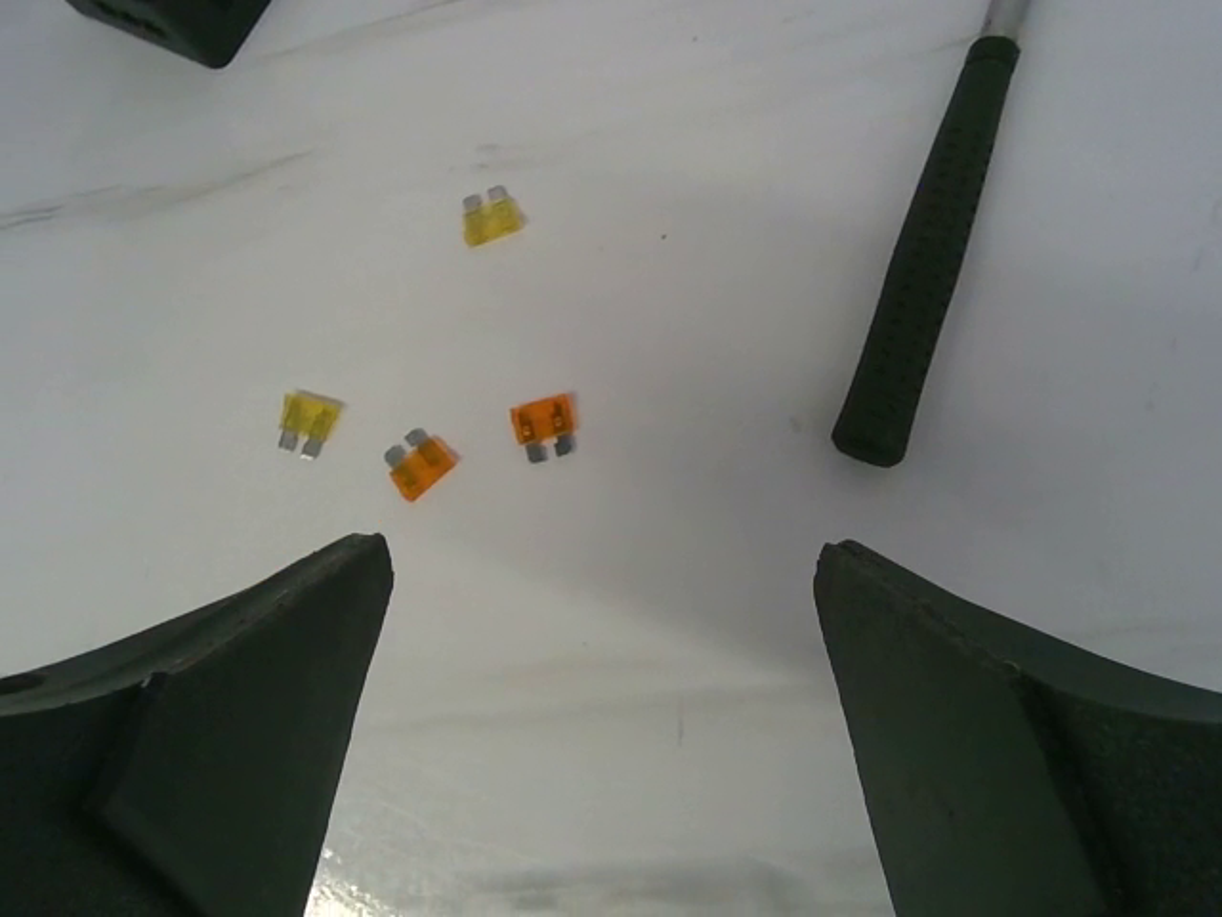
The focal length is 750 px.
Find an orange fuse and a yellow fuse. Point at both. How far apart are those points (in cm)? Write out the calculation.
Orange fuse: at (548, 419), depth ≈ 23.4 cm
Yellow fuse: at (308, 415), depth ≈ 24.9 cm
Offset across the image ≈ 8.2 cm
Depth offset = 24.9 - 23.4 = 1.5 cm
Straight-line distance = √(offset across the image² + depth offset²) = √(8.2² + 1.5²) = 8.3 cm
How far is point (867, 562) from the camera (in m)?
0.13
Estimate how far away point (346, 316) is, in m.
0.26
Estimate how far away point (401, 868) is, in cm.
21.1
